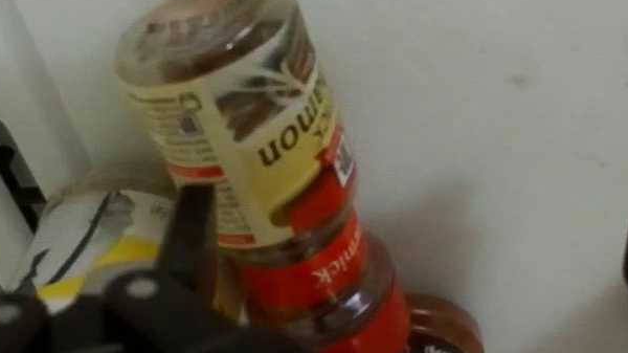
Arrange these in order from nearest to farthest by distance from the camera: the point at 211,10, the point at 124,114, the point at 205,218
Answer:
the point at 205,218
the point at 211,10
the point at 124,114

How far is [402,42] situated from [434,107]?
2.1 cm

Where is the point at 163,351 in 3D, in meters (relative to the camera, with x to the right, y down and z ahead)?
(-0.020, 0.023, 0.101)

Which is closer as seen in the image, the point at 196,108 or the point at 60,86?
the point at 196,108

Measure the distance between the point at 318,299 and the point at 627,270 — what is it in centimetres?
7.1

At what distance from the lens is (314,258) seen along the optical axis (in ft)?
0.610

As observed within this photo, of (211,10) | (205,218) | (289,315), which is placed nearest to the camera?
(205,218)

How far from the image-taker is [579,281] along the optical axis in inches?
9.51

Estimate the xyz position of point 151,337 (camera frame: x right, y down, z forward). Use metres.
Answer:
(-0.022, 0.022, 0.105)

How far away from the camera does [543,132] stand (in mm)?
209

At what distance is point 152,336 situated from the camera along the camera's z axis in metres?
0.105

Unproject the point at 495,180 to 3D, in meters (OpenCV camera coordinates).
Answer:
(0.051, 0.001, 0.220)

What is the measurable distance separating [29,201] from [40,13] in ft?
0.237

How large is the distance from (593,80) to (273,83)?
9.1 centimetres

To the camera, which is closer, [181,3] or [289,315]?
[181,3]

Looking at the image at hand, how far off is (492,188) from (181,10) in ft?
0.340

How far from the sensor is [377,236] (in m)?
0.235

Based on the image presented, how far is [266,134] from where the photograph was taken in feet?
0.521

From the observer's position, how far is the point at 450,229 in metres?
0.232

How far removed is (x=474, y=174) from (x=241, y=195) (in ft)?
0.264

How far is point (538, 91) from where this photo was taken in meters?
0.202

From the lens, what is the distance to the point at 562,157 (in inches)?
8.41

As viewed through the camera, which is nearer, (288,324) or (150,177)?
(288,324)
